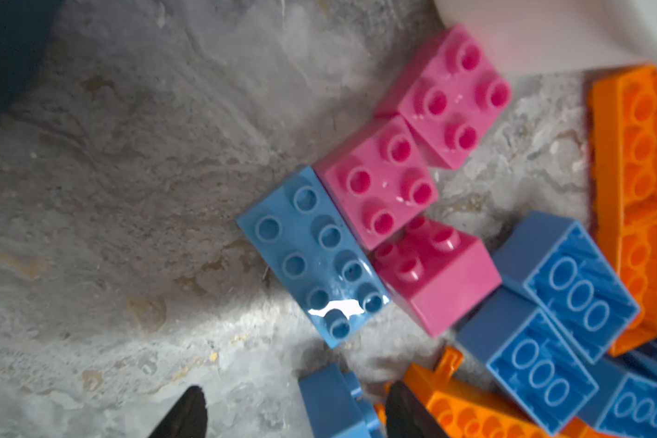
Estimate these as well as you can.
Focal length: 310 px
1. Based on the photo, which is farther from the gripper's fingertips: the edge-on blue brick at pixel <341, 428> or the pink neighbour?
pink neighbour
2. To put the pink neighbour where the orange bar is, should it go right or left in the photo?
right
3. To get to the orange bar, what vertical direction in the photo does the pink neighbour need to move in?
down
